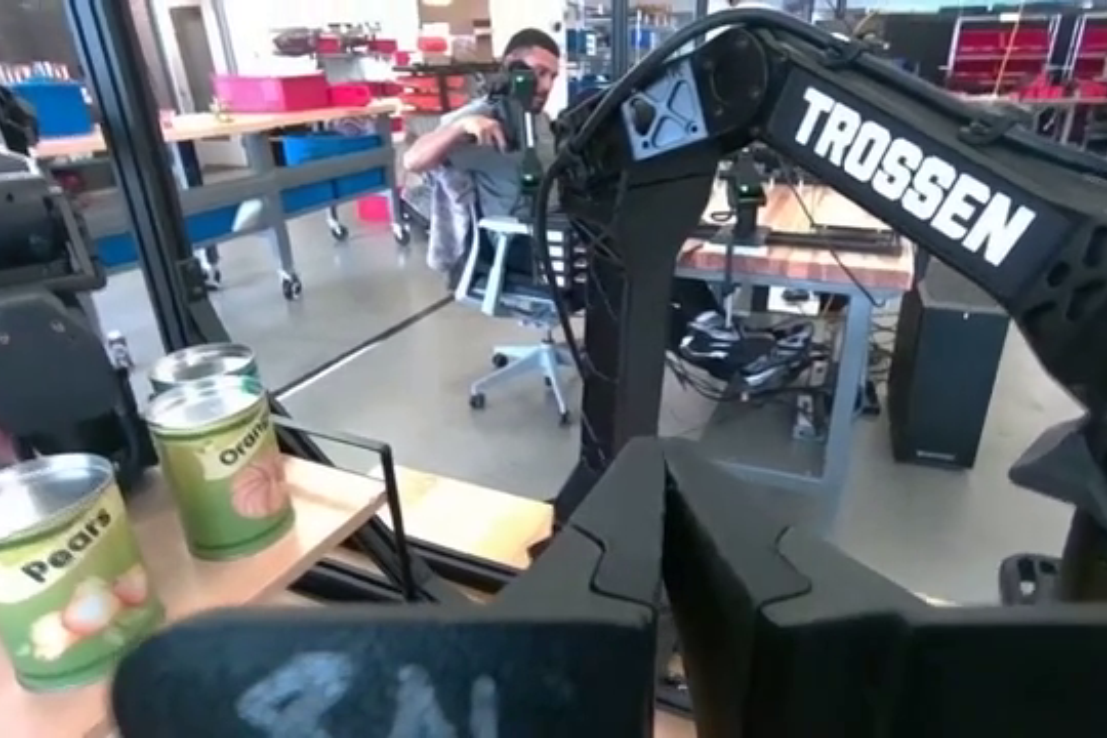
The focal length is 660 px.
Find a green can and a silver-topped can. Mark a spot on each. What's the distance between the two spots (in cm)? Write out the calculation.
Green can: pixel (35, 523), depth ≈ 30.6 cm
Silver-topped can: pixel (214, 359), depth ≈ 47.3 cm
Difference across the image ≈ 7.9 cm
Depth difference = 47.3 − 30.6 = 16.7 cm
Straight-line distance = √(difference across the image² + depth difference²) = √(7.9² + 16.7²) = 18.5 cm
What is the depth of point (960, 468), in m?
2.241
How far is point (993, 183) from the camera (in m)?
0.211
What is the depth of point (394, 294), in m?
4.022
